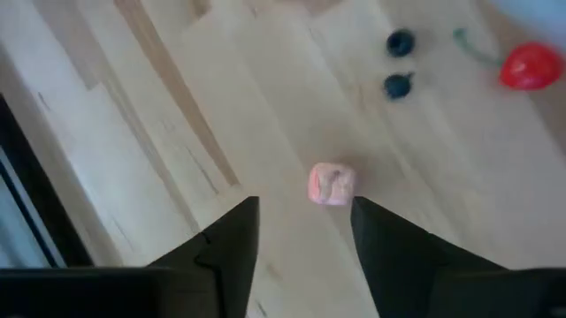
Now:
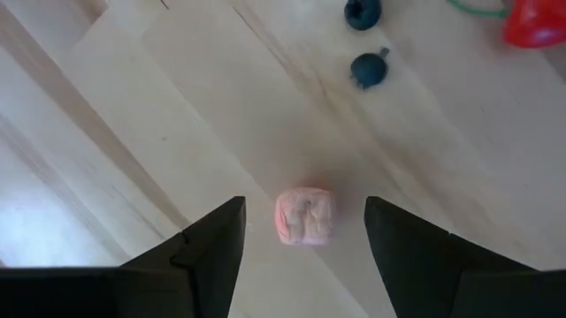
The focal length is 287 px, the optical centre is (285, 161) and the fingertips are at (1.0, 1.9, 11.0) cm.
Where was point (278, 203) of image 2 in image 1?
[314, 170]
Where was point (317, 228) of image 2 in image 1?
[341, 192]
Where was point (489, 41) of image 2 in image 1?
[489, 81]
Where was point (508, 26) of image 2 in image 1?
[503, 72]
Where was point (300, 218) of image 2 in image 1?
[329, 183]
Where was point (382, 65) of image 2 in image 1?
[408, 84]
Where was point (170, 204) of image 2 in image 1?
[227, 165]
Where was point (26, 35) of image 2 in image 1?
[148, 21]
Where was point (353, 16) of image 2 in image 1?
[393, 46]
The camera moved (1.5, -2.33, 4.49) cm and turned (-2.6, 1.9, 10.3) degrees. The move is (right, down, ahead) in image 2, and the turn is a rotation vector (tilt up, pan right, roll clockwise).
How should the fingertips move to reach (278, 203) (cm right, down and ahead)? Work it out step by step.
Same point in image 1: (314, 170)
Lens distortion: small
Without the rotation = (314, 170) rotated by (2.6, -1.9, -10.3) degrees = (304, 153)
Shift in y = 153 - 203 = -50 px
Pixels from centre = 153 - 161 = -8 px
Depth = (focal length * move down - pixels from centre * move ahead) / shift = (287 * (-2.33) - (-8) * 4.49) / (-50) = (-668.71 - (-35.92)) / (-50) = -632.79 / (-50) = 12.7 cm
Right of the camera = (x - centre x) * depth / focal length = (278 - 285) * 12.7 / 287 = -0.3 cm
Down from the camera = (y - centre y) * depth / focal length = (203 - 161) * 12.7 / 287 = 1.9 cm
From the fingertips = (right, down, depth) - fingertips = (-0.3, 1.9, 12.7) - (1.0, 1.9, 11.0) = (-1.3, 0.0, 1.7) cm
Between the fingers? no
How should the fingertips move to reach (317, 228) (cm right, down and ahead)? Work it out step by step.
Same point in image 1: (341, 192)
Lens distortion: small
Without the rotation = (341, 192) rotated by (2.6, -1.9, -10.3) degrees = (334, 169)
Shift in y = 169 - 228 = -59 px
Pixels from centre = 169 - 161 = 8 px
Depth = (focal length * move down - pixels from centre * move ahead) / shift = (287 * (-2.33) - 8 * 4.49) / (-59) = (-668.71 - 35.92) / (-59) = -704.63 / (-59) = 11.9 cm
Right of the camera = (x - centre x) * depth / focal length = (317 - 285) * 11.9 / 287 = 1.3 cm
Down from the camera = (y - centre y) * depth / focal length = (228 - 161) * 11.9 / 287 = 2.8 cm
From the fingertips = (right, down, depth) - fingertips = (1.3, 2.8, 11.9) - (1.0, 1.9, 11.0) = (0.3, 0.9, 0.9) cm
Between the fingers? maybe
